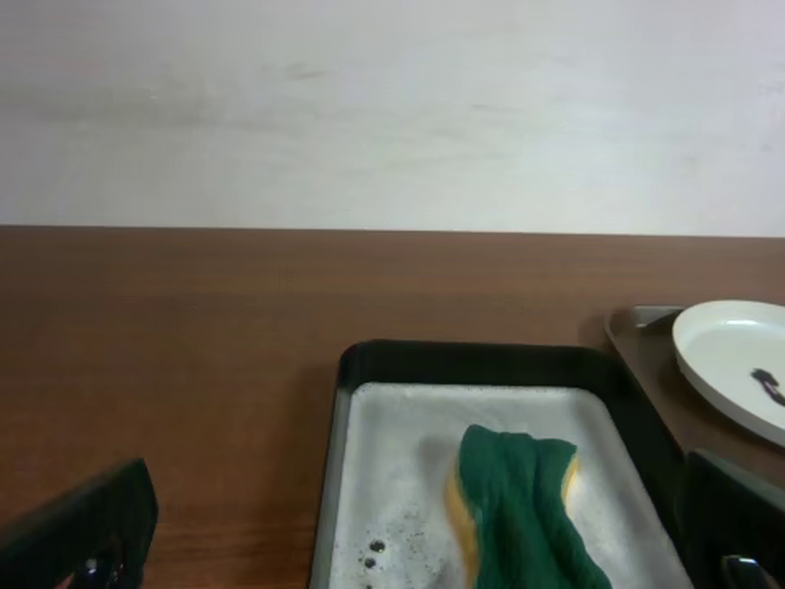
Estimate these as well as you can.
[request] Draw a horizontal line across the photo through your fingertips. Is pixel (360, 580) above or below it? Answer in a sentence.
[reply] In the photo, pixel (360, 580) is below the fingertips.
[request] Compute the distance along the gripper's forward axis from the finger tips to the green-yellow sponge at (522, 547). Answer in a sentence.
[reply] Only counting the approach direction, the green-yellow sponge at (522, 547) is forward of the fingertip plane by 3.6 inches.
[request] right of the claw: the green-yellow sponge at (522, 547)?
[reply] Yes.
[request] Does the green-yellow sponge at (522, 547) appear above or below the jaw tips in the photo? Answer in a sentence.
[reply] The green-yellow sponge at (522, 547) appears below the jaw tips in the photo.
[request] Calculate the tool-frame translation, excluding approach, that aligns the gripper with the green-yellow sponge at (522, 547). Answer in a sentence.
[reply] The alignment correction needed for the green-yellow sponge at (522, 547) in the gripper's own frame is 1.8 inches to the right and 5.2 inches down.
